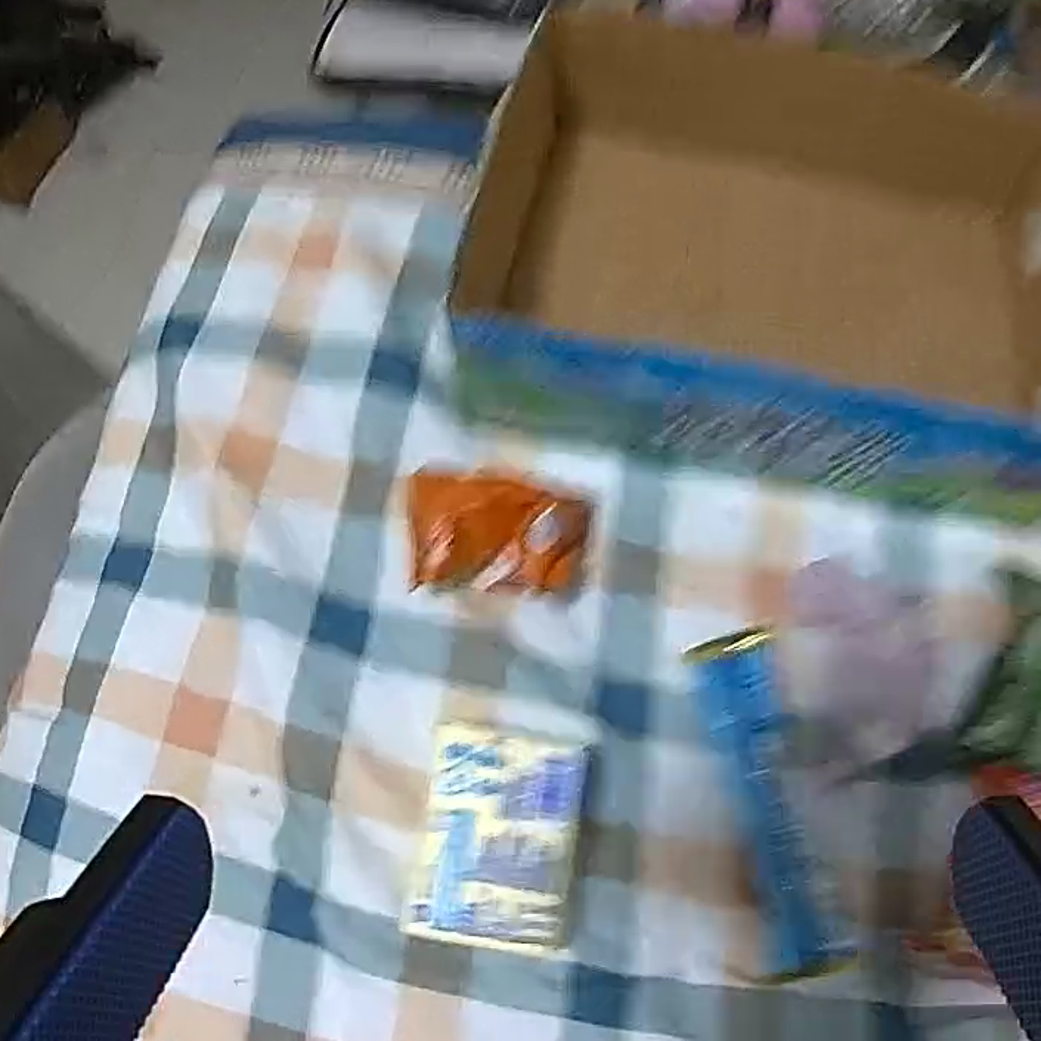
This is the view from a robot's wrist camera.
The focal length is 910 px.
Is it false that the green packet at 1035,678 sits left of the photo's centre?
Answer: yes
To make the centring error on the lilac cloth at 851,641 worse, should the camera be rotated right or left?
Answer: left
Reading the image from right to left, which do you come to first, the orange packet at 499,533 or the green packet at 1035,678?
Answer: the green packet
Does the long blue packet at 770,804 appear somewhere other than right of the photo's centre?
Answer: no
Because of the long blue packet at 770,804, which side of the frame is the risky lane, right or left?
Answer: right
